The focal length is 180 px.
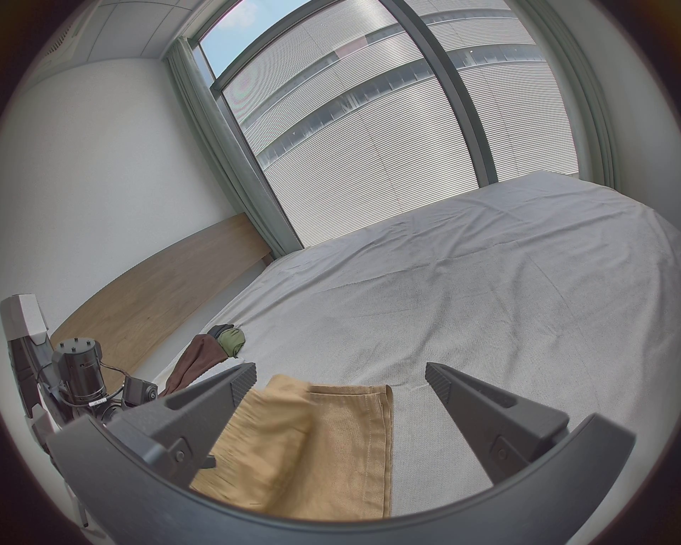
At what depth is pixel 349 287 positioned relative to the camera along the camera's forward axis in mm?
527

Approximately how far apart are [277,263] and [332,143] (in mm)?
908

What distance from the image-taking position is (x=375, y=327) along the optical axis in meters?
0.345

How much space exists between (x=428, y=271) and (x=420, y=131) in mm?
969

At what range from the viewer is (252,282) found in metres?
1.253

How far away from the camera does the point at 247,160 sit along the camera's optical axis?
3.669ft

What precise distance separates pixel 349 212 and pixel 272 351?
1034mm

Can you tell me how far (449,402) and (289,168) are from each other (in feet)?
4.756

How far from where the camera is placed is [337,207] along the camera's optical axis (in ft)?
4.052

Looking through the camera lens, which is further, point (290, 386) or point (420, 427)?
point (290, 386)

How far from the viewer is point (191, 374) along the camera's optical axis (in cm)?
40.6

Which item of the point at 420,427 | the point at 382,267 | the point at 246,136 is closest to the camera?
the point at 420,427

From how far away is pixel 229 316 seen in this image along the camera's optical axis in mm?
785

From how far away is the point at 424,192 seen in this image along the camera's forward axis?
1022mm

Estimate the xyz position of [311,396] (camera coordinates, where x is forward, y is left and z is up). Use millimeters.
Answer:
(250, 43, -191)

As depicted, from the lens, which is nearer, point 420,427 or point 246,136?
point 420,427

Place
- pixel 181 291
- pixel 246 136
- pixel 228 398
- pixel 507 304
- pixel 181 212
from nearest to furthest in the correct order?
pixel 228 398, pixel 507 304, pixel 181 291, pixel 181 212, pixel 246 136

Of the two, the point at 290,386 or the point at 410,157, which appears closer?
the point at 290,386

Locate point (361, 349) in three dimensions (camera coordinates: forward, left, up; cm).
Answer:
(31.3, -3.9, -13.7)

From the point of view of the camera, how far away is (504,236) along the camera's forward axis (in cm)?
37.0

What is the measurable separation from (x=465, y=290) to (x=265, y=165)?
1507 mm

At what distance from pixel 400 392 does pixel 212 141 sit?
174.0 cm

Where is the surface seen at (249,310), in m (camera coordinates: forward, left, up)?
(0.734, 0.387, -0.161)
